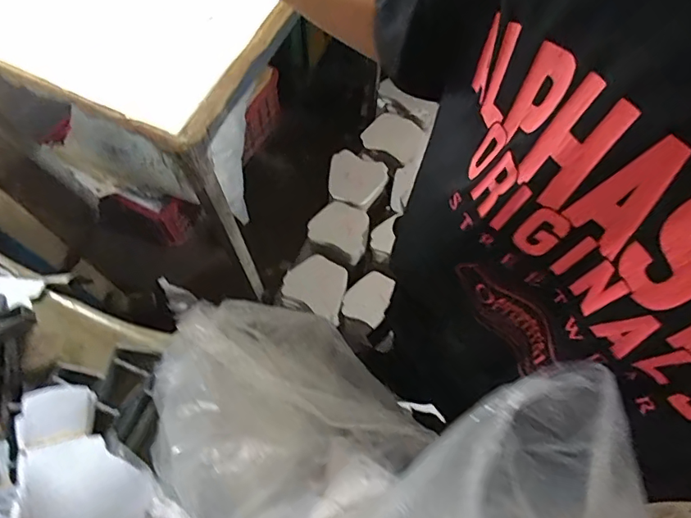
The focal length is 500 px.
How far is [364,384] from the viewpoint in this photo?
1.780ft

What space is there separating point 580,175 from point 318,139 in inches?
61.75

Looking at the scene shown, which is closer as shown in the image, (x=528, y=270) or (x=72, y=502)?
(x=528, y=270)

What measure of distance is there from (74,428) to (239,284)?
112.6 cm

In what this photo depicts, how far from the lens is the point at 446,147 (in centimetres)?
37.0

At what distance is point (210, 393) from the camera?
19.19 inches

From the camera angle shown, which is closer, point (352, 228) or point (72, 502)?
point (72, 502)

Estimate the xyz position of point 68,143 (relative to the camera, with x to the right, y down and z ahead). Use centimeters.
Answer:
(-73.3, -30.5, 132.0)

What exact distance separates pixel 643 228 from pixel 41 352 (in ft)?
2.186

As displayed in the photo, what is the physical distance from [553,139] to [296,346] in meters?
0.369

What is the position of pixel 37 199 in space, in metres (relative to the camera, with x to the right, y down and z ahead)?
(-0.855, -0.165, 1.384)

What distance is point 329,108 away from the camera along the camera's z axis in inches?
69.16

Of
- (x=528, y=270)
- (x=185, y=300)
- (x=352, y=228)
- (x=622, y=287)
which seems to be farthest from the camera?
(x=185, y=300)

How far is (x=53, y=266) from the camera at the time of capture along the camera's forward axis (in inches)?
39.18

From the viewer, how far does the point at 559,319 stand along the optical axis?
0.294 m

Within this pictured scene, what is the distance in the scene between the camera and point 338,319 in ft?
4.122

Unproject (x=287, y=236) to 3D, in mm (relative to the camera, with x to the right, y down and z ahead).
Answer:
(-196, -76, 1684)

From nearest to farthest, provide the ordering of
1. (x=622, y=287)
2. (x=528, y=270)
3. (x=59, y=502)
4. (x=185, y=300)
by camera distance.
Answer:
(x=622, y=287)
(x=528, y=270)
(x=59, y=502)
(x=185, y=300)

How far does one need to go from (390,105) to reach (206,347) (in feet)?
3.817

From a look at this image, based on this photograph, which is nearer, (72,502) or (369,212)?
(72,502)

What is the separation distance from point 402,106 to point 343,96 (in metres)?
0.381

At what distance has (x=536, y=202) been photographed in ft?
0.865

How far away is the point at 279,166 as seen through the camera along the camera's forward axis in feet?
5.517
